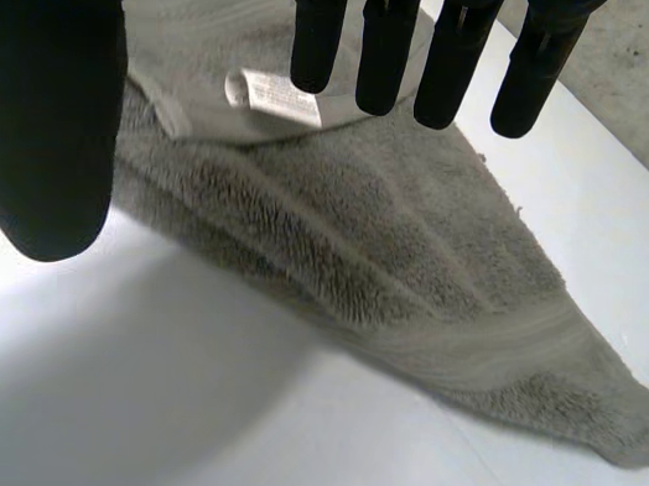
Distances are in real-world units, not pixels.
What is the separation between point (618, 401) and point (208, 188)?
0.252 meters

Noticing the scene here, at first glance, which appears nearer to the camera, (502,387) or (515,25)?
(502,387)

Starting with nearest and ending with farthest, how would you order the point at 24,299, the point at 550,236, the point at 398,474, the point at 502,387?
the point at 24,299
the point at 398,474
the point at 502,387
the point at 550,236

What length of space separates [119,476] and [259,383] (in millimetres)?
56

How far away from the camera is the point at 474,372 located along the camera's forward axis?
236 mm

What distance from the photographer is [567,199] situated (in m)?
0.417

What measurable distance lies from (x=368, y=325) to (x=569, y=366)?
129mm

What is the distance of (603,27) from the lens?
0.585m

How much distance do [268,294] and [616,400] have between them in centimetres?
21.0

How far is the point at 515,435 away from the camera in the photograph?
234 mm

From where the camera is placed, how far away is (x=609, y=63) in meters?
0.594

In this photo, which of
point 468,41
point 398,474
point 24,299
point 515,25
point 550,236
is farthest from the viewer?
point 515,25

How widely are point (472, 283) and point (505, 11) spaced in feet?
1.719

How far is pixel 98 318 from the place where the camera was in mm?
167

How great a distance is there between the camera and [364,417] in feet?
0.650

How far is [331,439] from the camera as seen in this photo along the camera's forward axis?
0.185 m

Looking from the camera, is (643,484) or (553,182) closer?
(643,484)

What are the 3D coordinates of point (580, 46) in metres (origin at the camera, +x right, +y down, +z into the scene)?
(0.319, -0.246, 0.607)

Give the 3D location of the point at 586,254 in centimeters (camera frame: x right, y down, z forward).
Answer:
(20.0, 0.8, 37.6)

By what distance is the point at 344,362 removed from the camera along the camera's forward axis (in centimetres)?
20.7

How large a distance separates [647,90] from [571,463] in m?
0.517

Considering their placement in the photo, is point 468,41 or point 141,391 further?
point 141,391

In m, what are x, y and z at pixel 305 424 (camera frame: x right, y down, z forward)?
(-0.007, 0.068, 0.184)
